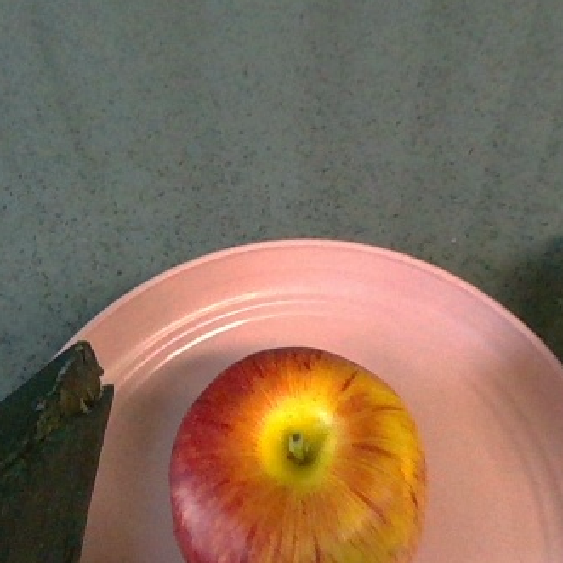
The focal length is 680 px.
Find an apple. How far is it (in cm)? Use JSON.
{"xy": [296, 461], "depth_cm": 17.0}
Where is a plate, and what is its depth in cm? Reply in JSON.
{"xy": [531, 517], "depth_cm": 21.5}
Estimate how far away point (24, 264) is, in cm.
29.5
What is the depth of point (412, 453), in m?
0.18
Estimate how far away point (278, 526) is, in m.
0.16
